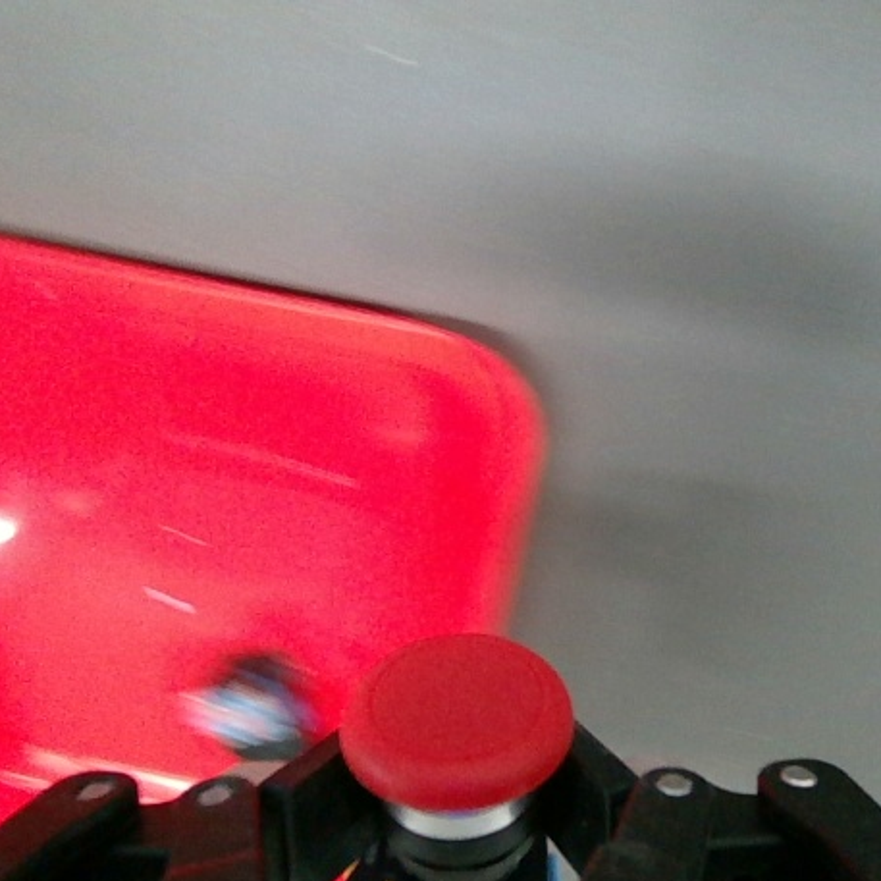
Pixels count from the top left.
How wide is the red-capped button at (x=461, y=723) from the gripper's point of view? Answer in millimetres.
36 millimetres
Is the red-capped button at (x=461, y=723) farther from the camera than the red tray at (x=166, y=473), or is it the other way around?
the red tray
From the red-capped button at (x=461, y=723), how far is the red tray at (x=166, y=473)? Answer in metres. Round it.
0.22 metres
